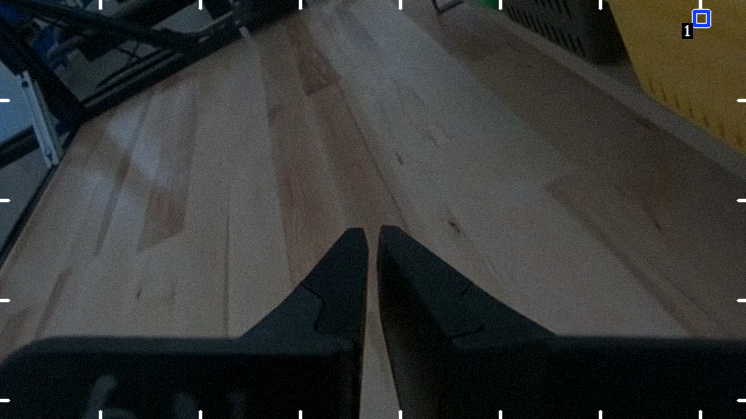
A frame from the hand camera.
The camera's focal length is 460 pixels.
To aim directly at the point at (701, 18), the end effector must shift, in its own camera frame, up.
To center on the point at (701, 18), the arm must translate right.
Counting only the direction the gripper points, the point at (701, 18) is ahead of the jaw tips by four centimetres.
